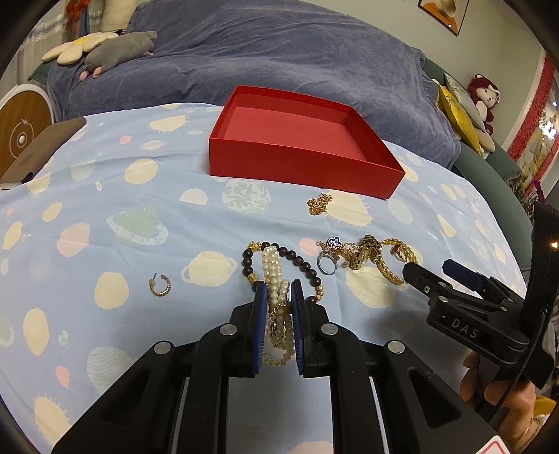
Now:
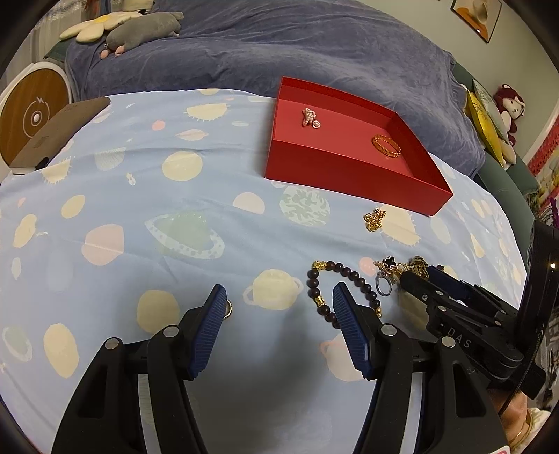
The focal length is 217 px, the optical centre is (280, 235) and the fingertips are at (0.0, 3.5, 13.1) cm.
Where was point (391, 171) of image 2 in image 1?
[338, 156]
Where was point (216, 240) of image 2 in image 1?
[161, 229]
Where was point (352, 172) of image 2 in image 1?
[297, 162]
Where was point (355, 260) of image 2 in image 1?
[294, 241]
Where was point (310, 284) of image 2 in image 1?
[244, 263]
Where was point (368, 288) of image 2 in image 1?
[306, 266]
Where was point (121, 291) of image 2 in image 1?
[84, 276]
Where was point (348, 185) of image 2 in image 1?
[293, 175]
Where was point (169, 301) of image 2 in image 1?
[120, 281]
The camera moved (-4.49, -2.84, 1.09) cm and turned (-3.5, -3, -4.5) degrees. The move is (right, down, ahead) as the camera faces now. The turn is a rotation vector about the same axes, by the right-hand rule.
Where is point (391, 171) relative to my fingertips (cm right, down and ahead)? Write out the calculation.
Same point in image 1: (338, 156)
Lens distortion: too large to triangulate
Depth ≈ 19.8 cm
Right of the camera ≈ 11.6 cm
Down from the camera ≈ -6.6 cm
From the fingertips = (right, down, depth) - fingertips = (11.6, -6.6, 19.8) - (0.0, 3.5, 13.1) = (11.6, -10.1, 6.7) cm
Would closing now pinch that exact spot? no
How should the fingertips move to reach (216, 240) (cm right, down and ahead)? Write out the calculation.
Same point in image 1: (161, 229)
Lens distortion: too large to triangulate
Depth ≈ 16.9 cm
Right of the camera ≈ -5.2 cm
Down from the camera ≈ 0.4 cm
From the fingertips = (right, down, depth) - fingertips = (-5.2, 0.4, 16.9) - (0.0, 3.5, 13.1) = (-5.2, -3.1, 3.8) cm
Would closing now pinch that exact spot? no
